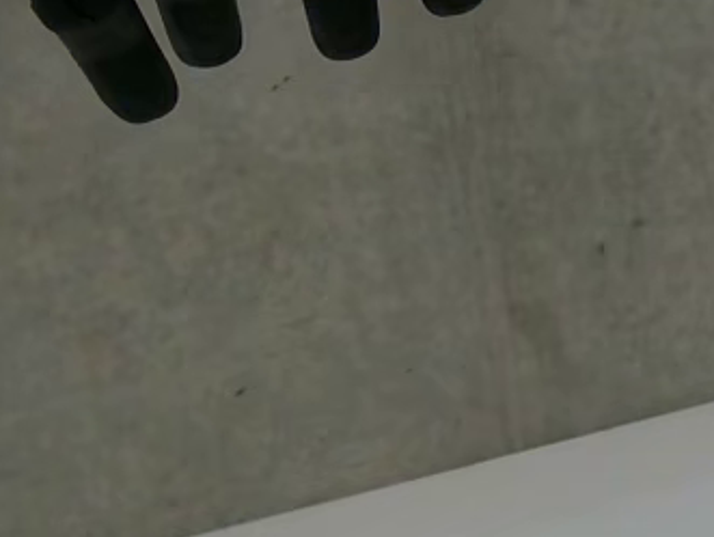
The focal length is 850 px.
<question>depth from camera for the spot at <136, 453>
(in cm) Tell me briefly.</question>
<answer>Somewhere near 63.9 centimeters.</answer>
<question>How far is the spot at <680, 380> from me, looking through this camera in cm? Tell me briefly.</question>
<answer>69.4 centimeters.</answer>
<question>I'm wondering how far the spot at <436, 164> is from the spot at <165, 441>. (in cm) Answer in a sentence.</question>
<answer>The distance is about 29.1 centimeters.</answer>
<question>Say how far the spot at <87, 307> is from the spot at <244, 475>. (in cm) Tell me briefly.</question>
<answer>Straight line: 16.7 centimeters.</answer>
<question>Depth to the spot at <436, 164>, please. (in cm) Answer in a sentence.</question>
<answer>The camera is 66.2 centimeters from the spot at <436, 164>.</answer>
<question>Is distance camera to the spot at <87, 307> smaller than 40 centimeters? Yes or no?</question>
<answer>No</answer>
